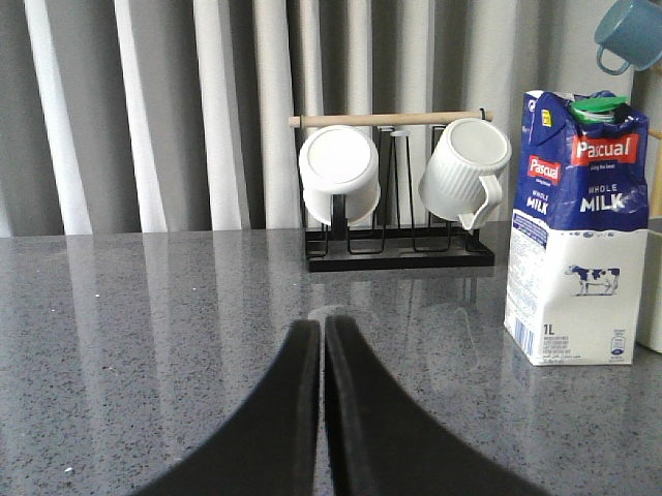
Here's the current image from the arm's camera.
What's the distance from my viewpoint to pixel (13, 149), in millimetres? Depth: 750 mm.
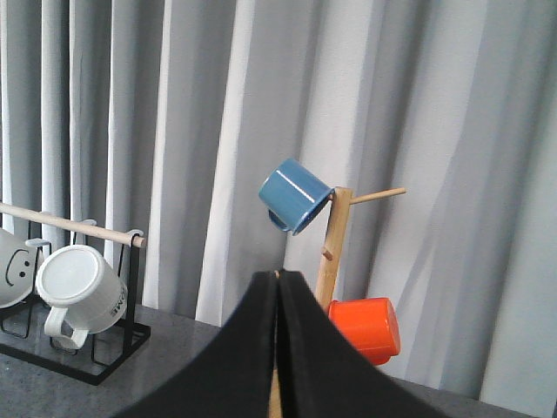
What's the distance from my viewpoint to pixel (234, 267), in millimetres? Depth: 691 mm.
